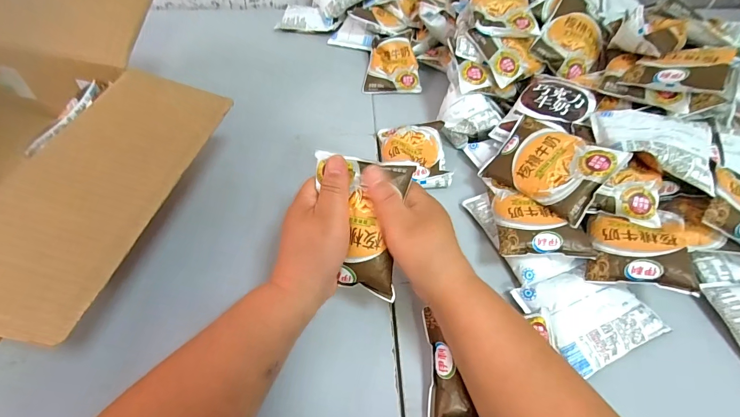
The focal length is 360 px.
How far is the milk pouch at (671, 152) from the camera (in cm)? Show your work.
Opposite edges: (590, 117), (712, 173)
Physical size ≈ 15.5 cm
Size in the image = sqrt((712 - 590)^2 + (173 - 117)^2) = 134 px
Depth = focal length * physical size / size in the image = 360 * 15.5 / 134 = 41.6 cm
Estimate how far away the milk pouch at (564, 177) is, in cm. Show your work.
Opposite edges: (479, 175), (631, 154)
Physical size ≈ 17.9 cm
Size in the image = sqrt((631 - 479)^2 + (175 - 154)^2) = 153 px
Depth = focal length * physical size / size in the image = 360 * 17.9 / 153 = 42.1 cm
